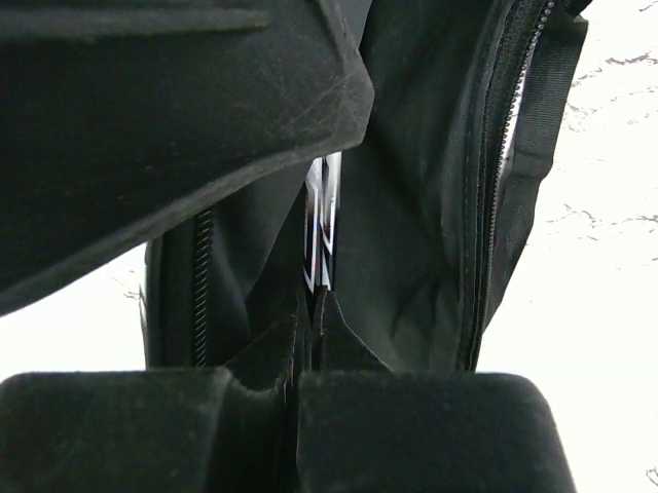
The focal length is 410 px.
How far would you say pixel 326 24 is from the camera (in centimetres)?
6.1

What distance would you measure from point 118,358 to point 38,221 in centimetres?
25.4

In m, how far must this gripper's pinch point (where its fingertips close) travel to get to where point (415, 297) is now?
0.065

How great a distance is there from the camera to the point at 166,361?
0.078 meters

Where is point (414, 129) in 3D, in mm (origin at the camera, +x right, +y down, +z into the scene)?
(36, -51, 174)

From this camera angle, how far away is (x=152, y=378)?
34 mm

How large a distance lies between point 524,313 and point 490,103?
0.373 ft

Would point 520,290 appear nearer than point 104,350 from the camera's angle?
Yes

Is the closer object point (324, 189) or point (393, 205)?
point (324, 189)

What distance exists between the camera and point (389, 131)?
0.596 feet

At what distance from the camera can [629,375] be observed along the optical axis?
0.194 meters

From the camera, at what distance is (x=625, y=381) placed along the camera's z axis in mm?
195

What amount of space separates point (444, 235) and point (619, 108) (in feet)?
0.318

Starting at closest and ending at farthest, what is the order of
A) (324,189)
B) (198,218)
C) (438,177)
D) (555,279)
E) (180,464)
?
(180,464), (198,218), (324,189), (438,177), (555,279)

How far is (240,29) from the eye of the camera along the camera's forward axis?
0.170ft

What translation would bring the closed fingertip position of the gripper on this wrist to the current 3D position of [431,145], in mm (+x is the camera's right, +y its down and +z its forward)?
(48, -63, 20)

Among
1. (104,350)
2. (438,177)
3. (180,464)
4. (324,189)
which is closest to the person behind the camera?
(180,464)

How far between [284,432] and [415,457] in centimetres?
3.0

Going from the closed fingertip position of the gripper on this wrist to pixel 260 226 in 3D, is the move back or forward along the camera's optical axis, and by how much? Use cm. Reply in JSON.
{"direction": "back", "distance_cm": 5.3}

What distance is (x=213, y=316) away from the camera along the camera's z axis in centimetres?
8.5

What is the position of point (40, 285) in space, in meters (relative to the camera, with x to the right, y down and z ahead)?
(-0.029, 0.004, 0.040)

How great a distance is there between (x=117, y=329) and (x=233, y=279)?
0.667 ft

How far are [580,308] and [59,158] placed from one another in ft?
0.707

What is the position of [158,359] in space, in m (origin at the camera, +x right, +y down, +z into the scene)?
(-0.033, 0.021, 0.077)

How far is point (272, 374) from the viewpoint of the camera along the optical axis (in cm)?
7.6

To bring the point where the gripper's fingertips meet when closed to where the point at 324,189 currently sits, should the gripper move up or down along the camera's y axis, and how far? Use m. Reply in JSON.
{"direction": "up", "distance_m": 0.038}

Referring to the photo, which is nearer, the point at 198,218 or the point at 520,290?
the point at 198,218
